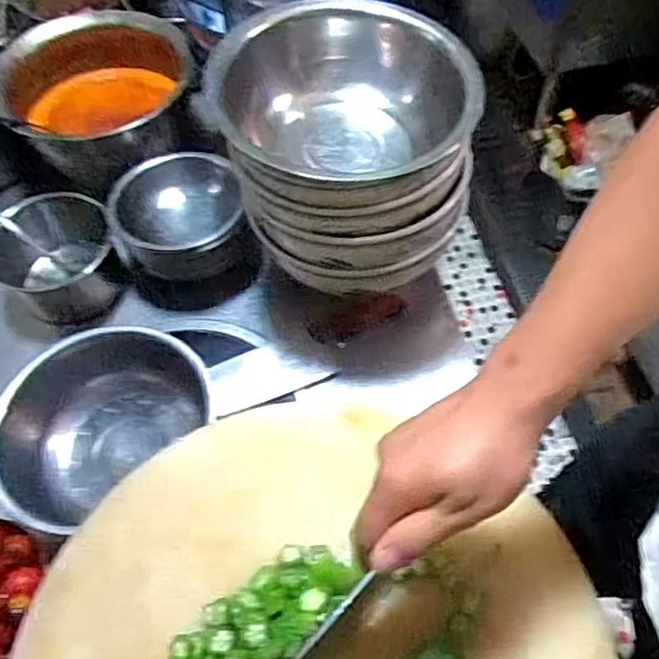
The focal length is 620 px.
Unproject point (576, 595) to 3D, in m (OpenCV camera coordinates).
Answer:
(0.194, 0.210, 0.475)

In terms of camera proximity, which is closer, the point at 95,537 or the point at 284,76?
the point at 95,537

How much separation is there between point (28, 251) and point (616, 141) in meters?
1.561

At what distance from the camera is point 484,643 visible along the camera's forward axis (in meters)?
0.466

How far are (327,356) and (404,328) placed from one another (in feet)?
0.357

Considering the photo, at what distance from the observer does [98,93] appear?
98.3 cm

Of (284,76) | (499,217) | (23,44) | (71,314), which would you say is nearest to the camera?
(284,76)

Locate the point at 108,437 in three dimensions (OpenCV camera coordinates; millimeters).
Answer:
(-252, 124, 723)

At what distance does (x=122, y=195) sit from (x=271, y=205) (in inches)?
10.43

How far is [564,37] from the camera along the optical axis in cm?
165.3

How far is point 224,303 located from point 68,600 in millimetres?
428

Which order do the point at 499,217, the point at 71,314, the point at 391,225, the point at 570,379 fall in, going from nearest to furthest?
the point at 570,379
the point at 391,225
the point at 71,314
the point at 499,217

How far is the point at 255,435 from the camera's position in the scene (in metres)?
0.581

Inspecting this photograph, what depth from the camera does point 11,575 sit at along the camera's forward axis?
1.940ft

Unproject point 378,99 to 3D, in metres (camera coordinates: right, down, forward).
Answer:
(0.058, -0.265, 0.729)

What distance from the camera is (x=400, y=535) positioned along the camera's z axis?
1.219 ft

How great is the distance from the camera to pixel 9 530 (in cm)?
62.4

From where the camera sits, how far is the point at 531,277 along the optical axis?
6.500 feet

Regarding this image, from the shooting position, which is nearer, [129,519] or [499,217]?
[129,519]

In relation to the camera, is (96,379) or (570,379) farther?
(96,379)

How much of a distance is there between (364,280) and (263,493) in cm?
26.5

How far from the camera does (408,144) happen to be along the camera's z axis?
0.696 metres

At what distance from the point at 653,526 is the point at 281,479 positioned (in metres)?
0.305
